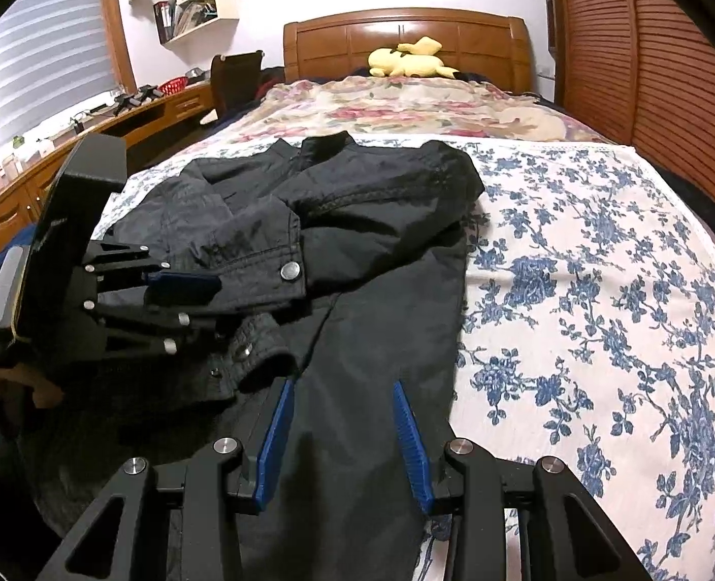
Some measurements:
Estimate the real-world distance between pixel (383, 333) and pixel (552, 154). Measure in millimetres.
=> 544 mm
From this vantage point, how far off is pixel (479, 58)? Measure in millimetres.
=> 1283 mm
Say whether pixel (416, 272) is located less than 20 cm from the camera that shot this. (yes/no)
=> no
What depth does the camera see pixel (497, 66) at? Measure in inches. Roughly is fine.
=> 51 in
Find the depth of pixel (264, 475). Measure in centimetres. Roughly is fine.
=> 7 cm
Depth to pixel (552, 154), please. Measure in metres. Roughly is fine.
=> 0.48 m
